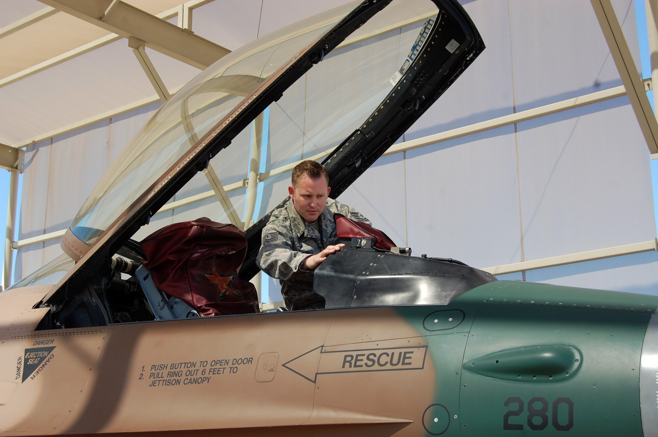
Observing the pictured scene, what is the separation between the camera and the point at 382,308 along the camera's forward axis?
247cm

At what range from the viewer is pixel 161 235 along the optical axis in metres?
3.45

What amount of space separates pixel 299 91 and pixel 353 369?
1.85m

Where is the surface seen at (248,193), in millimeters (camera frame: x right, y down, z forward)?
(-502, -158, 4062)

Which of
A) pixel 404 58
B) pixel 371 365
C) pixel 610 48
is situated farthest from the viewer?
pixel 610 48

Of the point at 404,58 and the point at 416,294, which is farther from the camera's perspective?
the point at 404,58

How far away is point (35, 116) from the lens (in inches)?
641

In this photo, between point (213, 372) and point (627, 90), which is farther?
point (627, 90)

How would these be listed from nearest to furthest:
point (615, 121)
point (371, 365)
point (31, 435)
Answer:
point (371, 365), point (31, 435), point (615, 121)

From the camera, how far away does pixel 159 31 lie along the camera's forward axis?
1023 cm

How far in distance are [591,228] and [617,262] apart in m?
0.64

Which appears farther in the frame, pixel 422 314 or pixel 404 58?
pixel 404 58

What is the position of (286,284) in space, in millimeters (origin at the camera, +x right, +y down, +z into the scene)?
(-222, 342, 3373)

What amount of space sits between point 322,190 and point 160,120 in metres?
1.01

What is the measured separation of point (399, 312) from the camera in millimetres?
2432

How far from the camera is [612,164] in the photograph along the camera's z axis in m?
9.86

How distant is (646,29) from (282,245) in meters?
8.95

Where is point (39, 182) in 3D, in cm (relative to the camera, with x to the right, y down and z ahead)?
(-770, -97, 1739)

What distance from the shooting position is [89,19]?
9.37m

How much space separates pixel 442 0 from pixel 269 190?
1563mm

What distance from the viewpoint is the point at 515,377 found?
211 cm

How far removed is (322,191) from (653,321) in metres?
1.79

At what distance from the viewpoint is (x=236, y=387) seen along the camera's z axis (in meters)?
2.59
